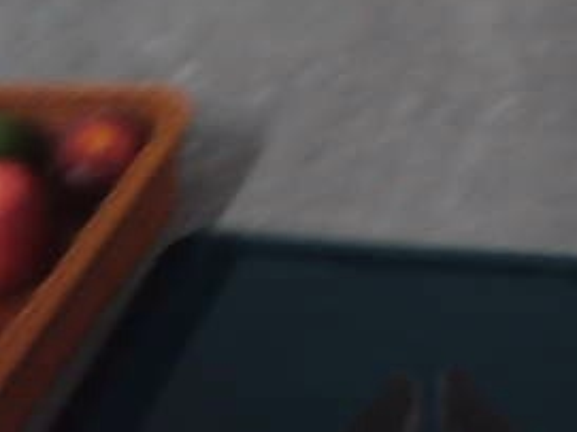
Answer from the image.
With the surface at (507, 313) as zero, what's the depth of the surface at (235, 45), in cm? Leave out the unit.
27.3
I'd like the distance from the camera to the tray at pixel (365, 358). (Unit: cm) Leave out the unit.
48.4
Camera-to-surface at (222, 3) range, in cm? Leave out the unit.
80.2
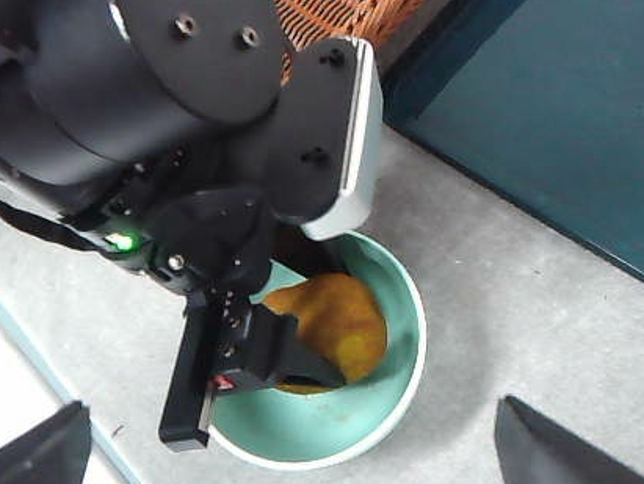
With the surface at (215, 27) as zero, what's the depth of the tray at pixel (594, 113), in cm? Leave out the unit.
22.4
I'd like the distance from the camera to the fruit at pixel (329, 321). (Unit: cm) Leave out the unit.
32.0
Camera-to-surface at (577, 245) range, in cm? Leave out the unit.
37.5
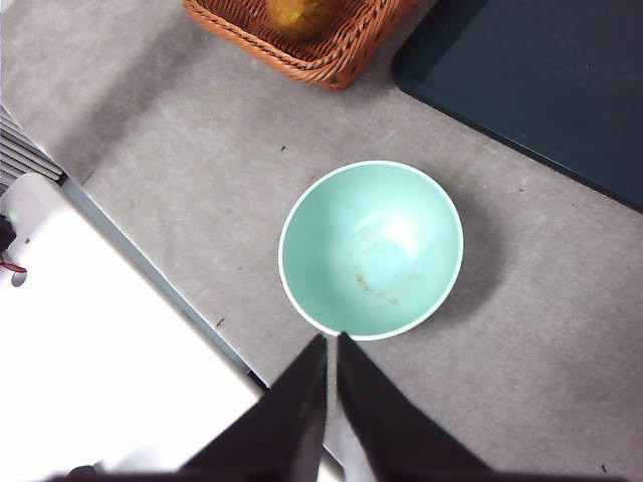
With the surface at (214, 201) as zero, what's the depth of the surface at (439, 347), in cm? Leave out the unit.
-9.5
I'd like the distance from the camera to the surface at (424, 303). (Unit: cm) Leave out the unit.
29.0
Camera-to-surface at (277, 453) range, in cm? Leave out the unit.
7.0
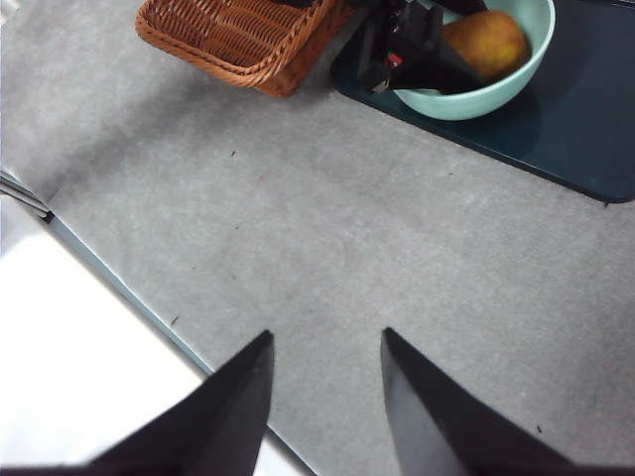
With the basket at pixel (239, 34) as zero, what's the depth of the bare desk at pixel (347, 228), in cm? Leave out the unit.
-11.0
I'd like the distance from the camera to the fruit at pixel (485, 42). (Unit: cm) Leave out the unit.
31.1
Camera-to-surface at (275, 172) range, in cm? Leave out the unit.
39.4
